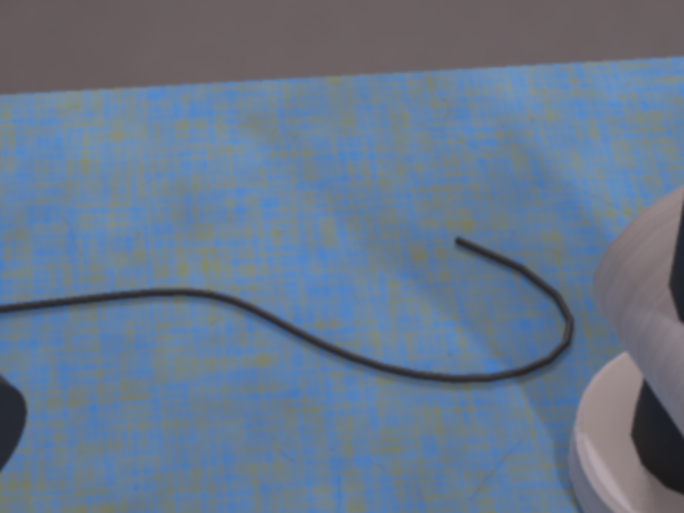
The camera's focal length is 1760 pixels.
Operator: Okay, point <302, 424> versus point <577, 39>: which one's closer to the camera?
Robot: Point <302, 424>
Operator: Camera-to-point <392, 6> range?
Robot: 2.321 meters
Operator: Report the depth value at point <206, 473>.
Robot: 0.947 meters
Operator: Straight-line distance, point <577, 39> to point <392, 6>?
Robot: 0.248 meters
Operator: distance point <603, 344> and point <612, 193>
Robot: 0.120 meters
